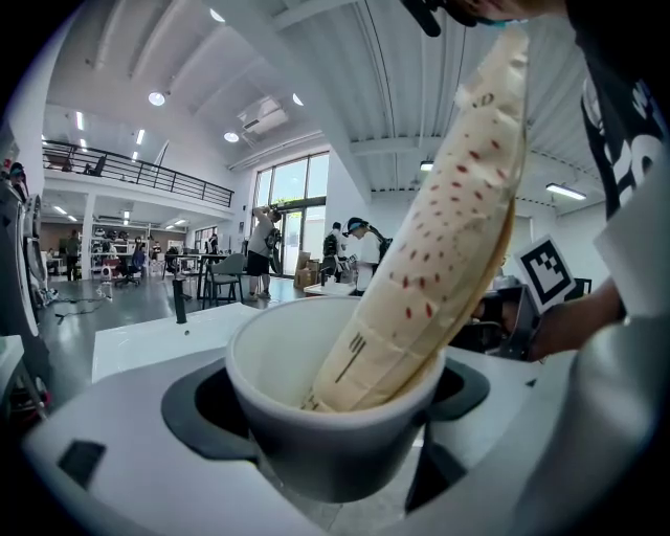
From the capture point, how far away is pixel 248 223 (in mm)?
5632

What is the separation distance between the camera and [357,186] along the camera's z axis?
3.009 metres

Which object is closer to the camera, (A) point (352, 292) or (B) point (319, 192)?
(A) point (352, 292)

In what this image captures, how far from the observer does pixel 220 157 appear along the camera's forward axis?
483.7 cm

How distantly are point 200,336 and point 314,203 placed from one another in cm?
492.2

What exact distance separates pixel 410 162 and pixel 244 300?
3774 mm

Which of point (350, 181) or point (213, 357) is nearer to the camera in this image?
point (213, 357)

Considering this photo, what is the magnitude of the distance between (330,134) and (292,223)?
389.1 centimetres

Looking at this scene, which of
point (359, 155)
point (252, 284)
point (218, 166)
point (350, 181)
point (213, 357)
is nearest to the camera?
point (213, 357)

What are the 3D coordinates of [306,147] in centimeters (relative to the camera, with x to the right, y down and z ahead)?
(-94.8, -406.5, 449.0)

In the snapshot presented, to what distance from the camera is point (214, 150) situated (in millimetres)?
4454

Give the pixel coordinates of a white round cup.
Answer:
[335,419]

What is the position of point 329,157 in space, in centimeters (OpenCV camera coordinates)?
(-16.3, -338.7, 424.8)

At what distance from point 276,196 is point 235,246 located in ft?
8.808

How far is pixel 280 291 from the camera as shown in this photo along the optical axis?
11.061 ft

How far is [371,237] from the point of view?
1.416 meters

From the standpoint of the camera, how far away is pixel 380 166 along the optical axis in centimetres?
265.0

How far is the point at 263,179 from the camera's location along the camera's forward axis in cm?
574.0
